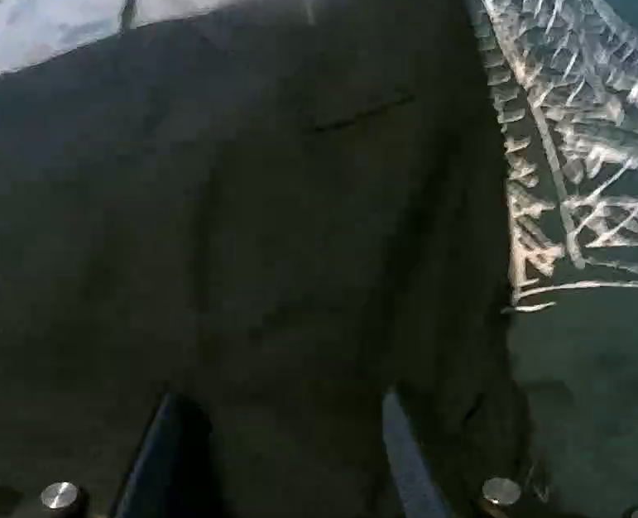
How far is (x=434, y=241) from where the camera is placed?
0.133 m

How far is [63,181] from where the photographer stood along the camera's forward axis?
0.165 meters

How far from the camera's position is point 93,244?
0.493 feet

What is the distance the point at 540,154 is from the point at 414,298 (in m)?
0.058

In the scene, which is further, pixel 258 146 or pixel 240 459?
pixel 258 146

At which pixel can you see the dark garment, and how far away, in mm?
[141, 232], 149 mm

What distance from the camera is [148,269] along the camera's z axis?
0.471 feet

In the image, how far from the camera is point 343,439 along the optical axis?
0.378 ft

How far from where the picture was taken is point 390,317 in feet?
0.416

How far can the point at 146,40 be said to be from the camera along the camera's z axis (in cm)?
19.5

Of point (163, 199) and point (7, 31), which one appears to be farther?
point (7, 31)

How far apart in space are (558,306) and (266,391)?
0.076 m

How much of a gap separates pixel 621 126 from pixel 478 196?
5.2cm

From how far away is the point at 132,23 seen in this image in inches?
8.34

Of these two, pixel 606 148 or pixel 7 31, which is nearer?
pixel 606 148

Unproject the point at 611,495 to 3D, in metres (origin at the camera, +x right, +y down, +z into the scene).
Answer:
(0.064, 0.050, 0.086)

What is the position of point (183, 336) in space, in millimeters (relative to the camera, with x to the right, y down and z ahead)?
(-37, 21, 133)

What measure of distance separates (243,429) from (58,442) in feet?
0.181
